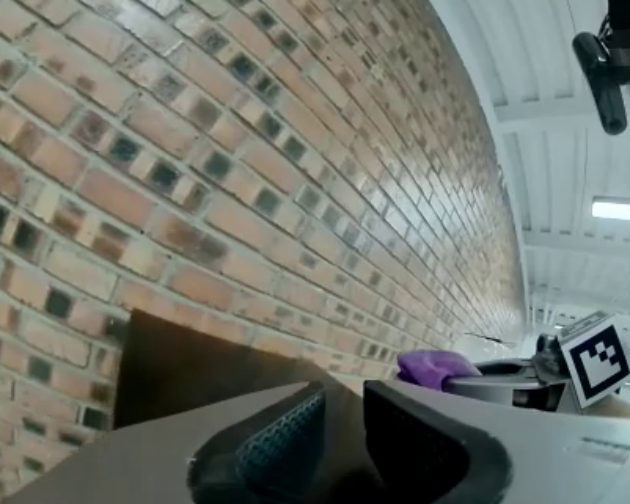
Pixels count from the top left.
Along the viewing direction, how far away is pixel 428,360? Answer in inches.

9.2

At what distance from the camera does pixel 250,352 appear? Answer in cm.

41.6

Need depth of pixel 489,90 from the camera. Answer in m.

1.232

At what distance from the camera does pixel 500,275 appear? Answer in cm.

150.7

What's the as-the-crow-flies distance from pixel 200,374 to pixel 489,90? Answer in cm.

211.9

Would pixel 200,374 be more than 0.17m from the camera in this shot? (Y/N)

Y

